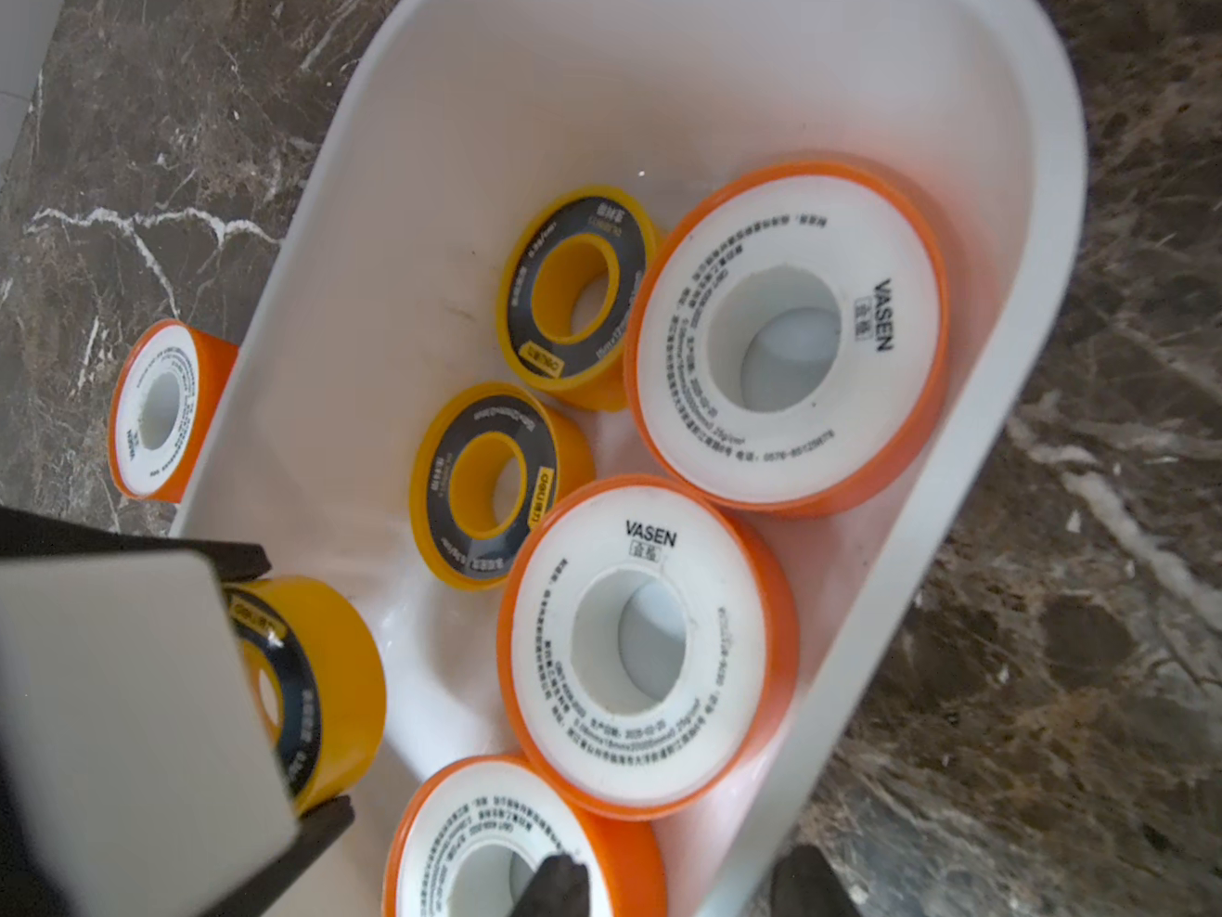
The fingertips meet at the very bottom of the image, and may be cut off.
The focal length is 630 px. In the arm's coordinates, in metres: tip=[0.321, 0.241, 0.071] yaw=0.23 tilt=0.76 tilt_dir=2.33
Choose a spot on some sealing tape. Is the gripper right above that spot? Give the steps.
Sealing tape: at (808, 237)
Where the gripper would land: (792, 796)
Gap right in the image ≈ 0.015 m
Gap up in the image ≈ 0.114 m
Image right, in the arm's axes = (cos(yaw), sin(yaw)) = (cos(0.23), sin(0.23)) = (0.974, 0.228)
Image up, in the arm's axes = (-sin(yaw), cos(yaw)) = (-0.228, 0.974)
Move = gap right * image right + gap up * image up = 0.015 * (0.974, 0.228) + 0.114 * (-0.228, 0.974) = (-0.011, 0.114) m
New position = tip + move = (0.321, 0.241) + (-0.011, 0.114) = (0.310, 0.355) m
Distance to move = sqrt((-0.011)^2 + 0.114^2) = 0.115 m
Lined up (within 0.02 m)? 0.115 >= 0.02, so no
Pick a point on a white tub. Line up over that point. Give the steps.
White tub: at (530, 85)
Where the gripper would land: (792, 796)
Gap right in the image ≈ -0.052 m
Gap up in the image ≈ 0.164 m
Image right, in the arm's axes = (cos(yaw), sin(yaw)) = (cos(0.23), sin(0.23)) = (0.974, 0.228)
Image up, in the arm's axes = (-sin(yaw), cos(yaw)) = (-0.228, 0.974)
Move = gap right * image right + gap up * image up = -0.052 * (0.974, 0.228) + 0.164 * (-0.228, 0.974) = (-0.088, 0.148) m
New position = tip + move = (0.321, 0.241) + (-0.088, 0.148) = (0.233, 0.389) m
Distance to move = sqrt((-0.088)^2 + 0.148^2) = 0.172 m
Lined up already (within 0.02 m)? 0.172 >= 0.02, so no
